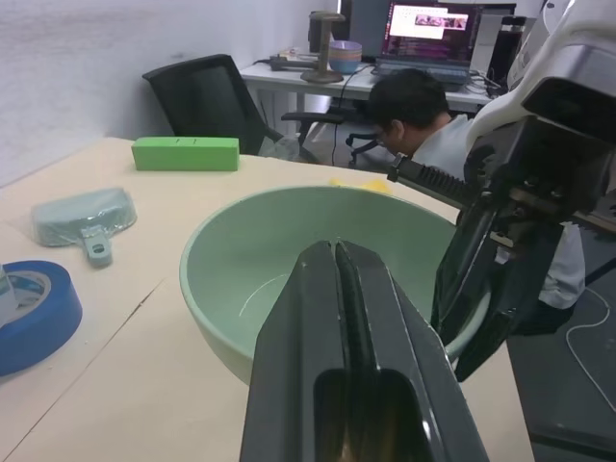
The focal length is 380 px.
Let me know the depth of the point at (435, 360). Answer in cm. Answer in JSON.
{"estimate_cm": 6.1}
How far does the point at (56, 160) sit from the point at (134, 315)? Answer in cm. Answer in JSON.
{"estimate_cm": 50.4}
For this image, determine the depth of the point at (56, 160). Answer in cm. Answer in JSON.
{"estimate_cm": 72.7}
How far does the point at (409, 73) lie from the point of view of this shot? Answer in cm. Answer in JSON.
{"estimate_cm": 96.9}
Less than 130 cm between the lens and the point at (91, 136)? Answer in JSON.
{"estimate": true}
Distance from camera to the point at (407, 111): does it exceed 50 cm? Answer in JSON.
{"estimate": true}
